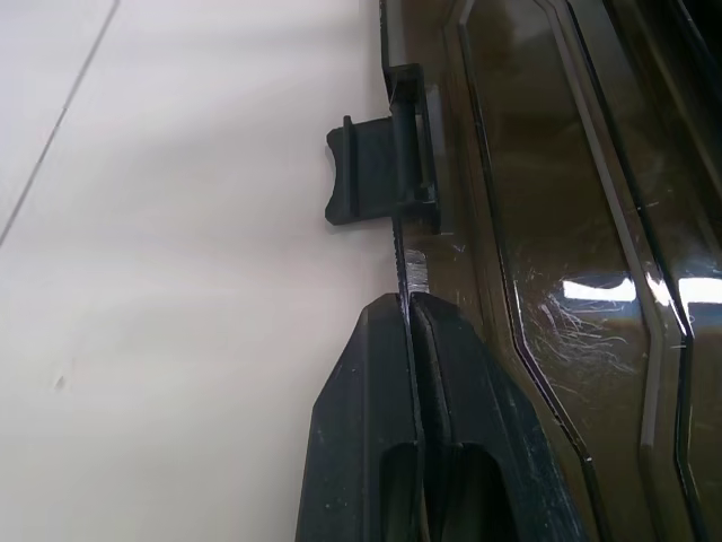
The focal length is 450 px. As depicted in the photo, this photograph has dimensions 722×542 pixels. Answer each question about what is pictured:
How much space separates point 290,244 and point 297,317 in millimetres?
22

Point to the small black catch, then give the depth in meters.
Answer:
[377,171], 0.116 meters

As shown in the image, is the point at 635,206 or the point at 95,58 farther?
the point at 95,58

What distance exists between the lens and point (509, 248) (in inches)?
4.17

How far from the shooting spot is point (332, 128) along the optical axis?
0.137 metres

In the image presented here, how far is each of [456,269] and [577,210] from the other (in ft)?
0.115

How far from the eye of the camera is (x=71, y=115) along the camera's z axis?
0.164m

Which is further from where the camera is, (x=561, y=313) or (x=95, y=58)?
(x=95, y=58)

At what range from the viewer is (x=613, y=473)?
0.266ft

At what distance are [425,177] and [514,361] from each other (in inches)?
1.83

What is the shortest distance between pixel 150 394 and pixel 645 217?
0.417 feet

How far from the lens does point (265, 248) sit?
0.398 ft

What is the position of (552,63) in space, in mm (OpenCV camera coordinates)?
(57, -63, 132)

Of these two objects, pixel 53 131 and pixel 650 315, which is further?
pixel 53 131

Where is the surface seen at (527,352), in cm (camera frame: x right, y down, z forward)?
(3.5, 1.7, 9.4)

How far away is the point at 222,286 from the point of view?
0.118 m

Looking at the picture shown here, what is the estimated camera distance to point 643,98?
0.122 metres

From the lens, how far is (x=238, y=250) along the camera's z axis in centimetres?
12.2
